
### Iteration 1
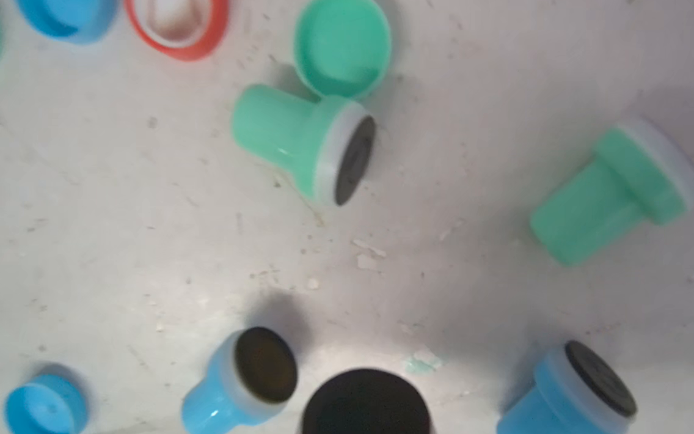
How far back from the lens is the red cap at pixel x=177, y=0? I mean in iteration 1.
11.9 cm

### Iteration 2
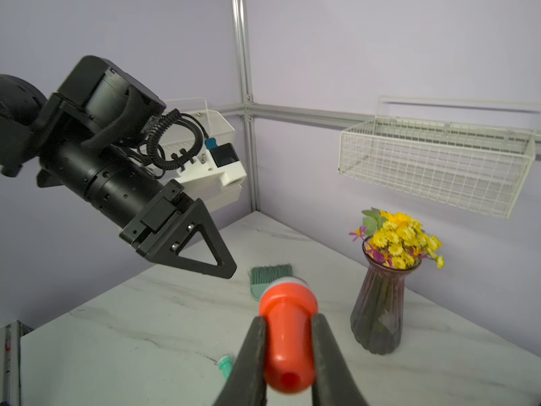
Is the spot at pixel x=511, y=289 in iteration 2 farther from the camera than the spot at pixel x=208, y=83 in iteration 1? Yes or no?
Yes

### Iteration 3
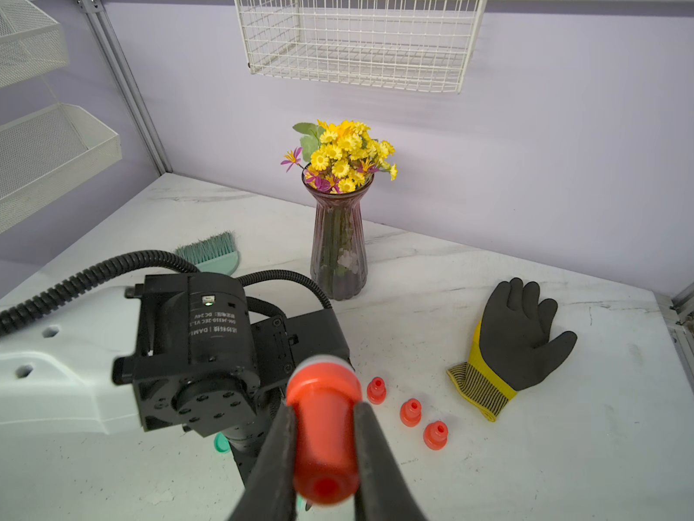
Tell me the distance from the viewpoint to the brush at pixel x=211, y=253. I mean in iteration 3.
57.5 cm
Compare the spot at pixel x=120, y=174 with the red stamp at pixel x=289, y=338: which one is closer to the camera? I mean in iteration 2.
The red stamp at pixel x=289, y=338
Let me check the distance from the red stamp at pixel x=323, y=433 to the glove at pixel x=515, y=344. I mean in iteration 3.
46.4 cm
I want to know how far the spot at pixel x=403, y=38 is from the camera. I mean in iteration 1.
11.9 cm
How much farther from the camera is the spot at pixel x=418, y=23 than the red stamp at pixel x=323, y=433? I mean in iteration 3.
33.1 cm
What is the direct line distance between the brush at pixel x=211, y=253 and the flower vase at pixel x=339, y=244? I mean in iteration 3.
29.8 cm
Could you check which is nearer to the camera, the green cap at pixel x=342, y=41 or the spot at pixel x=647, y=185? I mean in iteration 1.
The spot at pixel x=647, y=185
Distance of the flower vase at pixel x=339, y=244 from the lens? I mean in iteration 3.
44.1 cm
